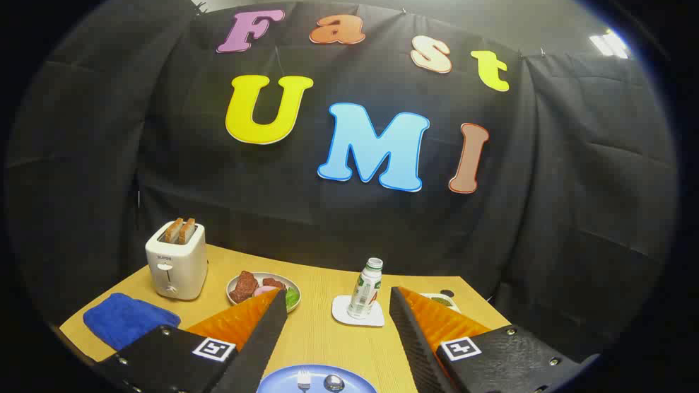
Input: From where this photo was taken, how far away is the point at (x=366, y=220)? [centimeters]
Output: Around 80.5 centimeters.
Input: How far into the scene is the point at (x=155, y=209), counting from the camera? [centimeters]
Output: Around 75.7 centimeters.
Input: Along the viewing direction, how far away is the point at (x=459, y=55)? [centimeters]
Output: Around 72.3 centimeters.
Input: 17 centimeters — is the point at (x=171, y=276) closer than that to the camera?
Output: No.
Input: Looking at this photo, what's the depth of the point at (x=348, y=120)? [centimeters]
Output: Around 75.1 centimeters.
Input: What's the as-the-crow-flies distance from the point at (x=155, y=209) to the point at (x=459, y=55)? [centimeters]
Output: Around 152.1 centimeters.
